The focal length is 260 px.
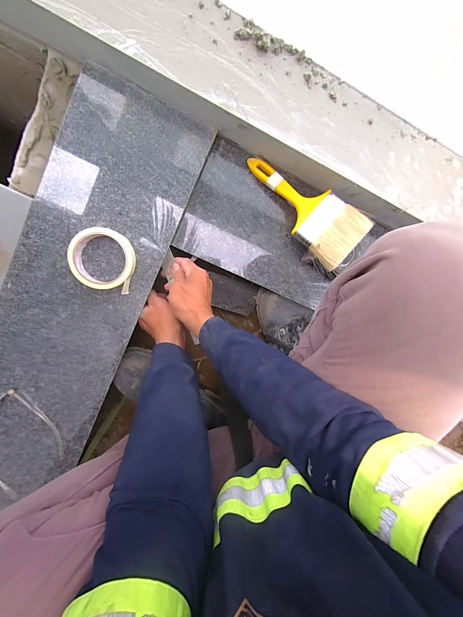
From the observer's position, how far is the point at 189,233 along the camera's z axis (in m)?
0.460

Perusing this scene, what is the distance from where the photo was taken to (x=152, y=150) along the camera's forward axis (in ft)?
1.367

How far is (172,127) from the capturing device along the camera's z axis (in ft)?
1.363

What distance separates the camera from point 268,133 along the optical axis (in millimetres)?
381

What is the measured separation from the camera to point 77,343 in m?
0.445

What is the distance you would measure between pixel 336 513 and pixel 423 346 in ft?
0.450

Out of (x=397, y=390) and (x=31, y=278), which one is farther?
(x=31, y=278)

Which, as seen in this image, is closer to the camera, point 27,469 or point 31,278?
point 31,278

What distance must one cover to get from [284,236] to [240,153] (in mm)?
162

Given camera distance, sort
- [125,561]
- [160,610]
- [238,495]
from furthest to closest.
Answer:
1. [238,495]
2. [125,561]
3. [160,610]

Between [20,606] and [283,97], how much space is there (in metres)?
0.587

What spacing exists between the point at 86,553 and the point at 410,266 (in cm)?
34.0

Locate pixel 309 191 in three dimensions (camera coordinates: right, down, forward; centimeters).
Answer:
(14.2, -21.3, 47.1)

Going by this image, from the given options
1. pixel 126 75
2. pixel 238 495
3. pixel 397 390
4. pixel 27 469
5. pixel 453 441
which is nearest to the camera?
pixel 397 390

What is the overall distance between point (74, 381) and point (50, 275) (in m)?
0.184

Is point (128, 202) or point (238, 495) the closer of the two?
point (238, 495)

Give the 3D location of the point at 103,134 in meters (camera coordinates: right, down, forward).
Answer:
(-0.200, -0.272, 0.405)

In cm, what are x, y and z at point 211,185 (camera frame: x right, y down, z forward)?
(-3.4, -21.4, 45.2)

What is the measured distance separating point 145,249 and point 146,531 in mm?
368

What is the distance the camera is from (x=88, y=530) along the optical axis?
22.5 cm

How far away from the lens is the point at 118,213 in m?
0.422

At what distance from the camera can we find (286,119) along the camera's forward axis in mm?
379

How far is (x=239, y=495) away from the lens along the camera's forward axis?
0.870 feet
